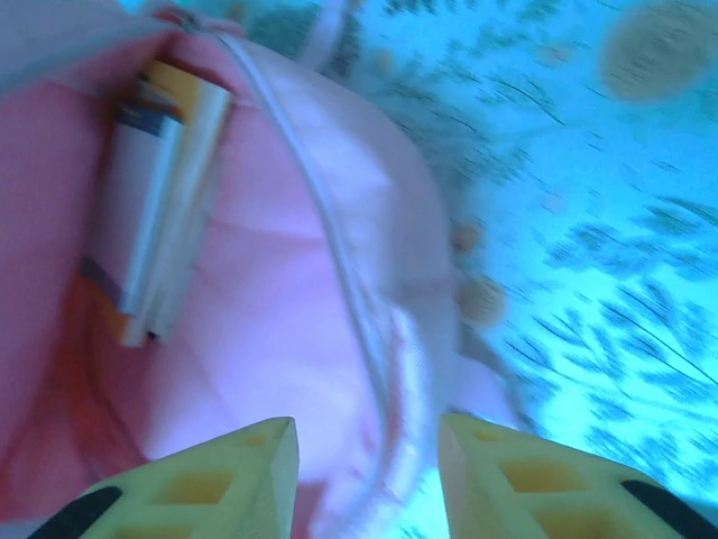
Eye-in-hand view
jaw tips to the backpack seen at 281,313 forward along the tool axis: 15.6 cm
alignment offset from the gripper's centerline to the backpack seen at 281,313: 4.8 cm left, 6.3 cm down
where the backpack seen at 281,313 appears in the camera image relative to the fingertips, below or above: above
